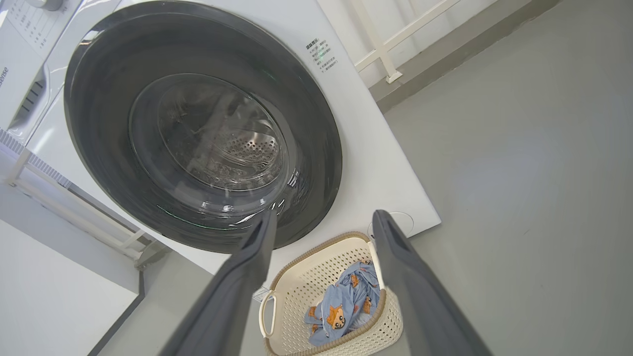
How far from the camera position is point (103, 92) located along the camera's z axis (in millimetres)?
377

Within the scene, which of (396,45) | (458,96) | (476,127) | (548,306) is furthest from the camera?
(396,45)

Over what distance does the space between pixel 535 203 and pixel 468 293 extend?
0.757 ft

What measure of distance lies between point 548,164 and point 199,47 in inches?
27.76

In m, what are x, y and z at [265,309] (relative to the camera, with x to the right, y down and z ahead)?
(-0.107, 0.293, 0.542)

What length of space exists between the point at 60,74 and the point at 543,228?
34.77 inches

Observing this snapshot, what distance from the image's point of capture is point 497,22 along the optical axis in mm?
959

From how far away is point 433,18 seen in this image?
1.029m

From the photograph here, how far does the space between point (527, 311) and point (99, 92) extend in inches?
29.93

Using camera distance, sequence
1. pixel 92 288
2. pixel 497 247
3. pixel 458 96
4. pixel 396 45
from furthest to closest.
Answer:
1. pixel 92 288
2. pixel 396 45
3. pixel 458 96
4. pixel 497 247

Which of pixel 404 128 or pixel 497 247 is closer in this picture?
pixel 497 247

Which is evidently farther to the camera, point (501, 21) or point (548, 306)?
point (501, 21)

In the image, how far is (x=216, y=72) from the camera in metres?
0.357

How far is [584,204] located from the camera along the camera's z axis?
425 millimetres

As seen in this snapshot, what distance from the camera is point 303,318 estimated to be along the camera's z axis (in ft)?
1.983

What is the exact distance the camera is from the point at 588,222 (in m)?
0.403

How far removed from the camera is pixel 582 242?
39.1cm

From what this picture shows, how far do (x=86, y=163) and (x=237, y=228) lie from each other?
0.293m

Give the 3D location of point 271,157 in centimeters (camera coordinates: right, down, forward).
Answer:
(-8.8, -3.9, 50.9)

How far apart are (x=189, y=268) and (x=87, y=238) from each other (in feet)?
3.119

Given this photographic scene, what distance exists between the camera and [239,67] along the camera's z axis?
0.343 meters

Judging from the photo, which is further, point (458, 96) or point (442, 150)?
point (458, 96)

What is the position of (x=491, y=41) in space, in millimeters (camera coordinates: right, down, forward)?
(735, -562, 992)
